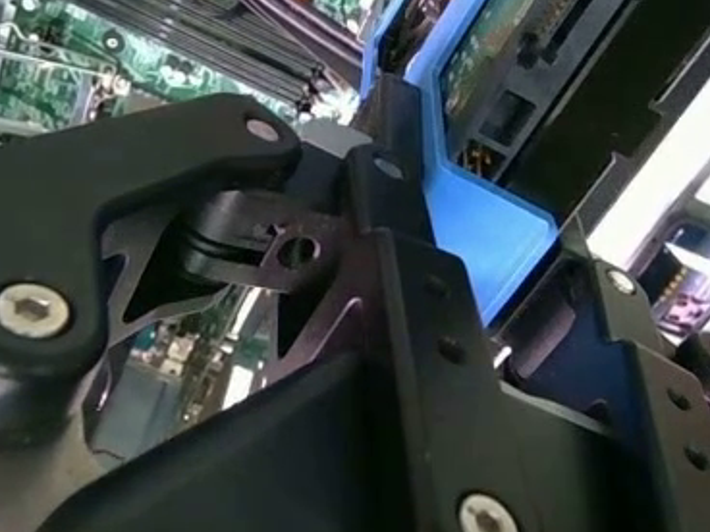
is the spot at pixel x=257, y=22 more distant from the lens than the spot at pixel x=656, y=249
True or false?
False.
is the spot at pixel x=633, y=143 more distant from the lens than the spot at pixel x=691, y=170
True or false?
False.
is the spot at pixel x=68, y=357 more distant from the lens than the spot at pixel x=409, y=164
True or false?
False.
